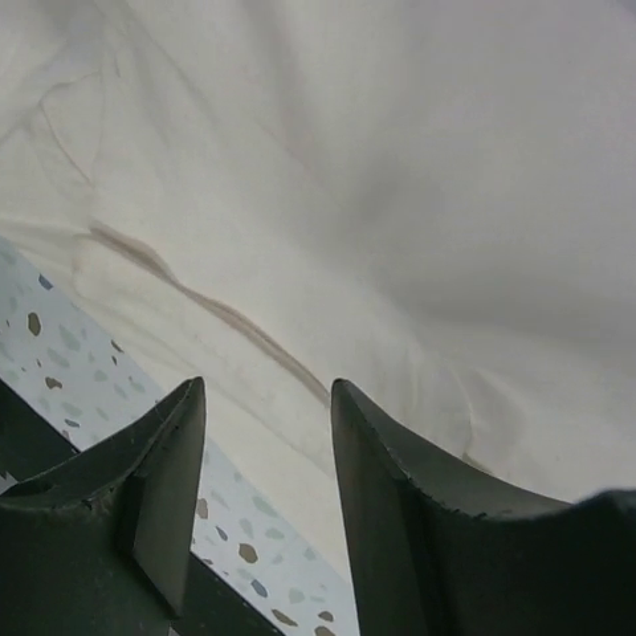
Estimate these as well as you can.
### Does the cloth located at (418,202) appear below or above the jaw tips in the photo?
In the photo, the cloth located at (418,202) is above the jaw tips.

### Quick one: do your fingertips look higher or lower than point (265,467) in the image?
In the image, the fingertips appear higher than point (265,467).

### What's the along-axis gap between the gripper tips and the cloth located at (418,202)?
Measured along the approach axis, the fingertips are short of the cloth located at (418,202) by 0.062m.

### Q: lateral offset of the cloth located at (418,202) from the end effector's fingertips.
The lateral shift required before the jaws line up with the cloth located at (418,202) is 0.050m right.

